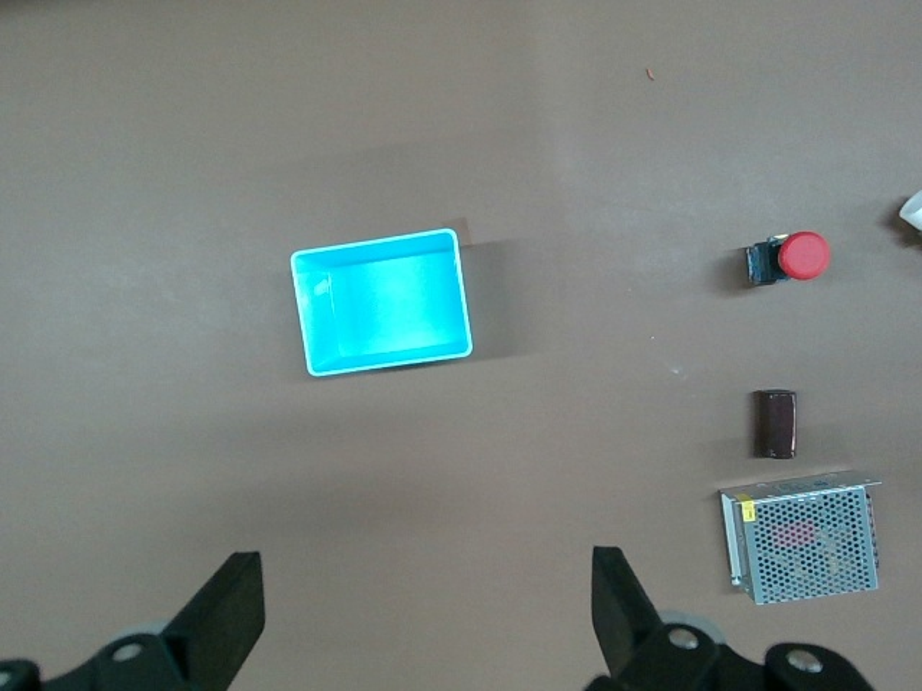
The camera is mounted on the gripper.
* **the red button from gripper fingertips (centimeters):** 42.3
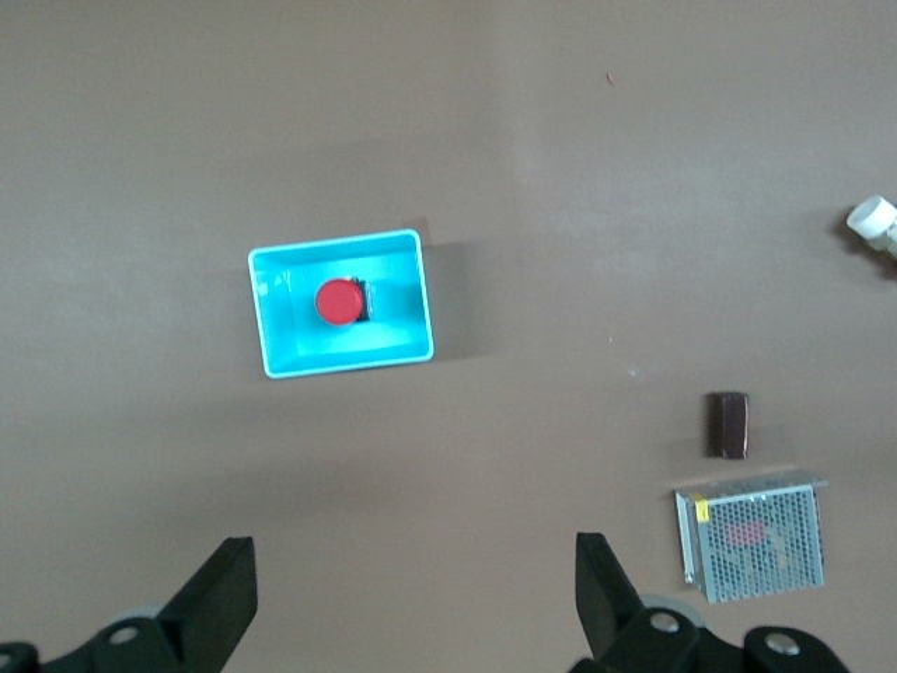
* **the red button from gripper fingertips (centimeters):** 30.7
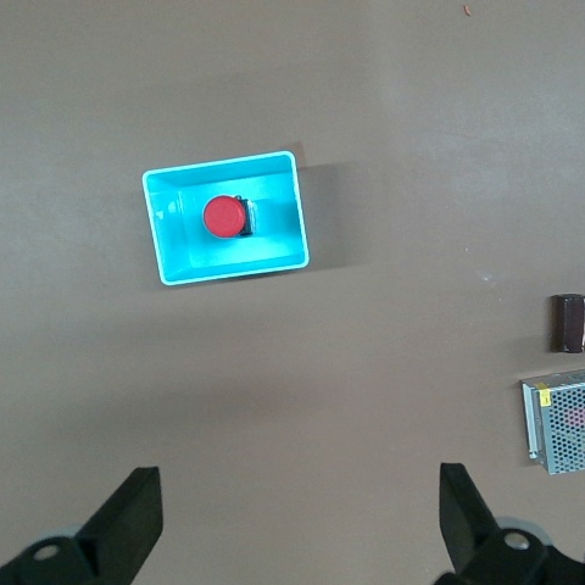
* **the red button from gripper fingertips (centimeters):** 31.4
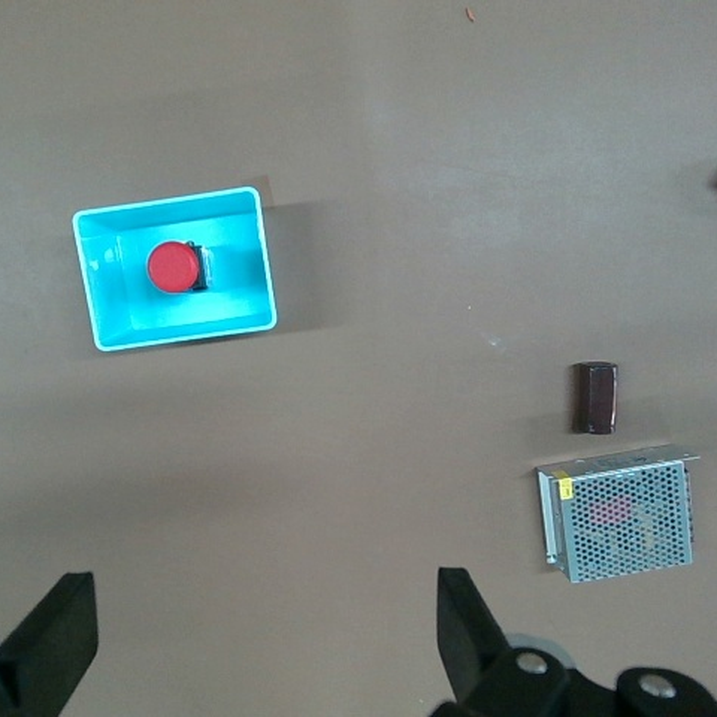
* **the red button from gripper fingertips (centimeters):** 31.6
